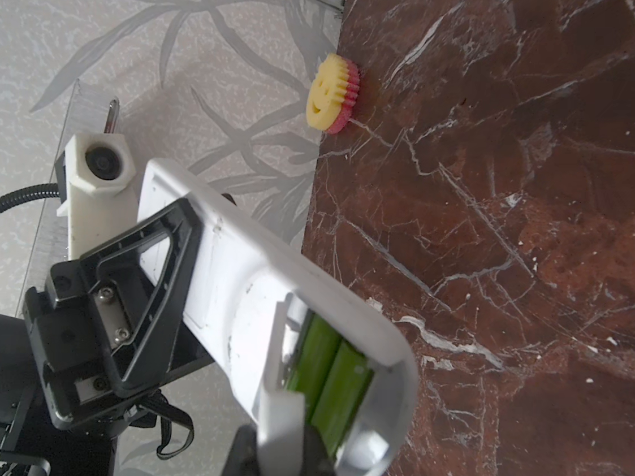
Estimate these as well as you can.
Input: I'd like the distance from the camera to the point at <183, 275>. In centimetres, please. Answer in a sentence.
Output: The point at <183, 275> has a depth from the camera of 14.9 centimetres.
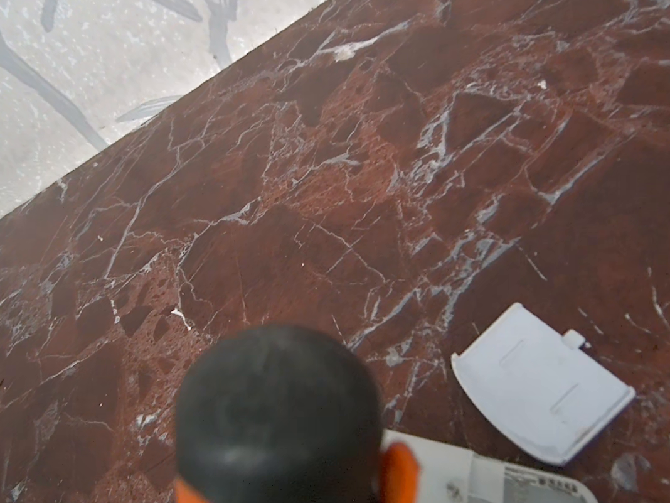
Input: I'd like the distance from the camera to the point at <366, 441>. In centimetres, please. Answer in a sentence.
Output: The point at <366, 441> has a depth from the camera of 6.4 centimetres.
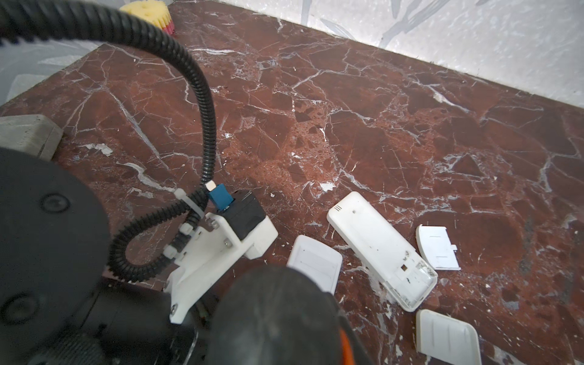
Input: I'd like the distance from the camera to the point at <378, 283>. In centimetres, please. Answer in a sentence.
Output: The point at <378, 283> has a depth from the camera of 23.3 centimetres.
